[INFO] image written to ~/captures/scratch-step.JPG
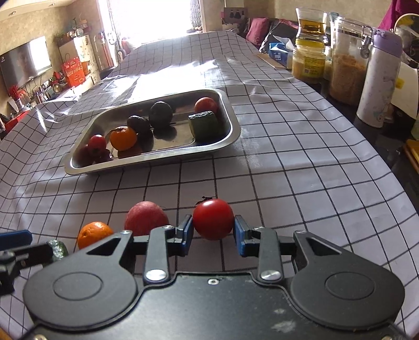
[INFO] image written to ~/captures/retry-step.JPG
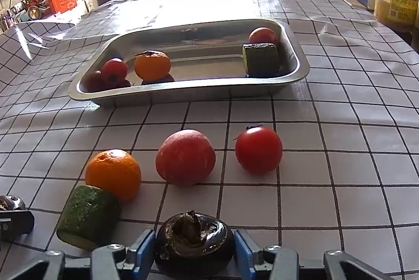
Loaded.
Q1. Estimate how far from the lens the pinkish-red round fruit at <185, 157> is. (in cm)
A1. 18.3

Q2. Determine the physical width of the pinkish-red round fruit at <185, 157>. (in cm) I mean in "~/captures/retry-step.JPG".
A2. 4.0

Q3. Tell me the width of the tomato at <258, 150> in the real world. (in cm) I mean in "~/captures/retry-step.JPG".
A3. 3.3

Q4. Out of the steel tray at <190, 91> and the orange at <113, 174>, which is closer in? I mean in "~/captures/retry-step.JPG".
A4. orange

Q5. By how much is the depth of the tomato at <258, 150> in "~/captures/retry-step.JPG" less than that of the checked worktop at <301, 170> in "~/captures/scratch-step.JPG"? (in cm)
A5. 2.9

